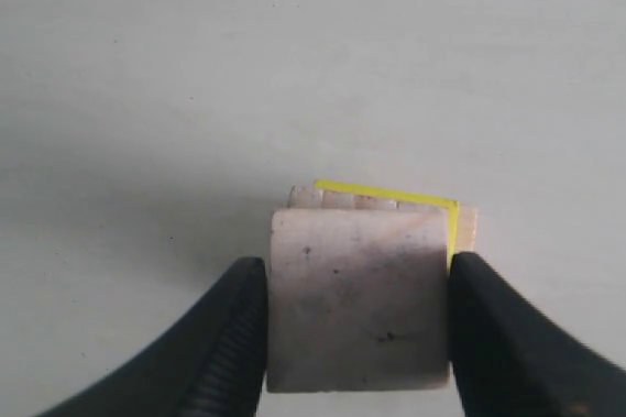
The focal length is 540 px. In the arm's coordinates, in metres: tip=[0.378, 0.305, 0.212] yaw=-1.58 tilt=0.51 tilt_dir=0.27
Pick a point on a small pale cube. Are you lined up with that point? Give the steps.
Small pale cube: pixel (359, 298)
Going straight down, the gripper lands at: (357, 297)
Gap right in the image ≈ 0.001 m
Gap up in the image ≈ 0.000 m
Image right, in the arm's axes = (cos(yaw), sin(yaw)) = (cos(-1.58), sin(-1.58)) = (-0.009, -1.000)
Image up, in the arm's axes = (-sin(yaw), cos(yaw)) = (1.000, -0.009)
Move = gap right × image right + gap up × image up = 0.001 × (-0.009, -1.000) + 0.000 × (1.000, -0.009) = (0.000, -0.001) m
Target = tip + move = (0.378, 0.305) + (0.000, -0.001) = (0.378, 0.304) m
Length of the move = √(0.000² + (-0.001)²) = 0.001 m
Lined up (within 0.02 m)? 0.001 < 0.02, so yes
